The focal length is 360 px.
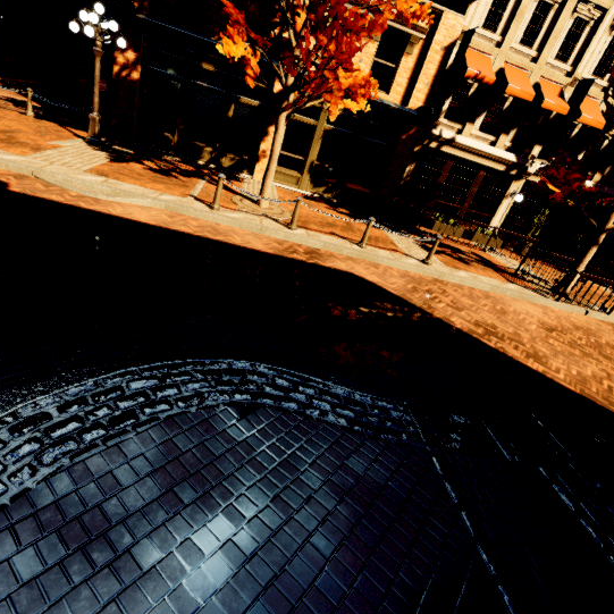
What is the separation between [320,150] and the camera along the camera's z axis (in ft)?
45.7

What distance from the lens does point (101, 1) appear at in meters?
18.3

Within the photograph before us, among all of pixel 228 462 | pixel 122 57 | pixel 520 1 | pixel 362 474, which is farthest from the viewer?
pixel 520 1

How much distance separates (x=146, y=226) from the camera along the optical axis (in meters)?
7.06

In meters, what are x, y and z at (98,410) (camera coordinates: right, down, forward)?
(-1.81, 0.89, 3.11)

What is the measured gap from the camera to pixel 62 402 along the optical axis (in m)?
3.06

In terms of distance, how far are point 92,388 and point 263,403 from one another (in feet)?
5.31

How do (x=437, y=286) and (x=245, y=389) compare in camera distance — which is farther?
(x=437, y=286)

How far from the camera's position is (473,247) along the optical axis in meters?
15.1

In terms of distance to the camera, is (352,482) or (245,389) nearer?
(352,482)

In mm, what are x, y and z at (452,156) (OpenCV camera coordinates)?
(5955, -6231, 15001)

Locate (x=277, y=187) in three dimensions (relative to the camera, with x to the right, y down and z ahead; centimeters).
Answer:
(-117, -463, 1393)

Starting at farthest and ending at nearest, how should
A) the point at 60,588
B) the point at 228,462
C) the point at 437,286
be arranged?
the point at 437,286 → the point at 228,462 → the point at 60,588

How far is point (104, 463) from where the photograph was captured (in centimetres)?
276

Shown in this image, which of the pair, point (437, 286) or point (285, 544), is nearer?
point (285, 544)

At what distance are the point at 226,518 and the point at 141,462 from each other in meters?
0.81

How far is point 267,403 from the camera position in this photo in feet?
12.5

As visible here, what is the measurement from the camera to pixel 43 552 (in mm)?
2187

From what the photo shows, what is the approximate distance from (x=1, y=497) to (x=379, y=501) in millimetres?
2734

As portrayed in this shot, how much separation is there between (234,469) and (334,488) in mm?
852

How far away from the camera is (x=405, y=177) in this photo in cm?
1515

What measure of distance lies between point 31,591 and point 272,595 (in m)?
1.36

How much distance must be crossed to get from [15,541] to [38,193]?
6861mm
